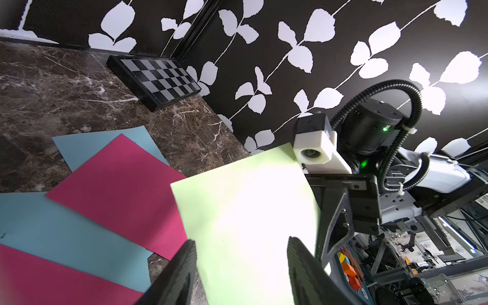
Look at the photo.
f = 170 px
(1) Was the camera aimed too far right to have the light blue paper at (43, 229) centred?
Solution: yes
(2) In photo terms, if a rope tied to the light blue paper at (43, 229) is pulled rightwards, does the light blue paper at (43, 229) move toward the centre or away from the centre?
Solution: toward the centre
